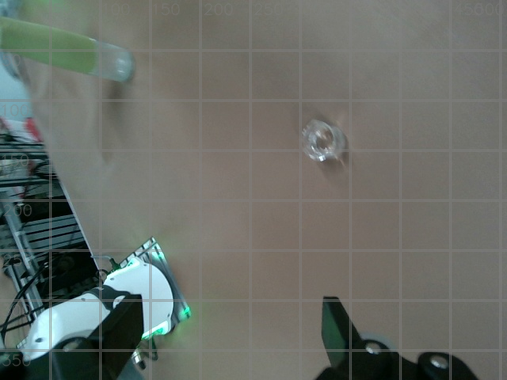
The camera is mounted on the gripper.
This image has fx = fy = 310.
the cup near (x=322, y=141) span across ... 7 centimeters
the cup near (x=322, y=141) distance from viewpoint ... 46 centimeters
